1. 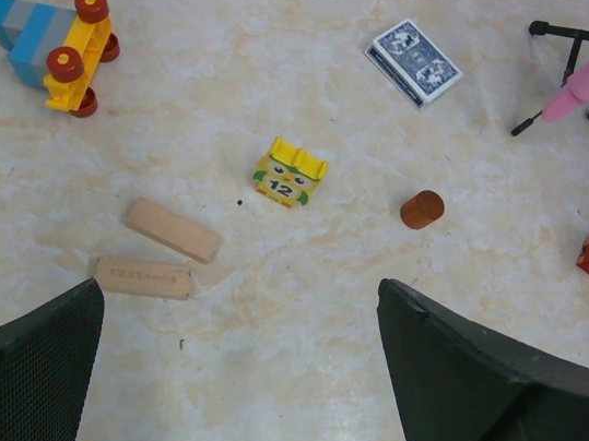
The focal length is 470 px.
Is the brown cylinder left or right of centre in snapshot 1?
Right
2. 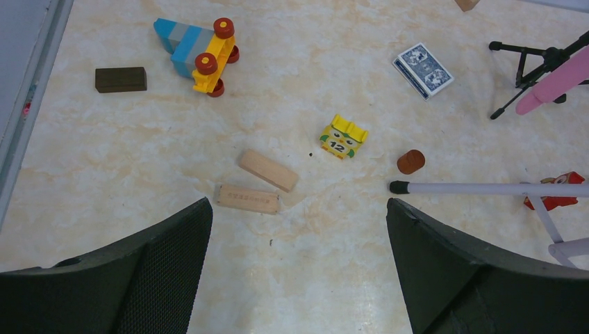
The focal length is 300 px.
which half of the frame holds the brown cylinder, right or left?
Right
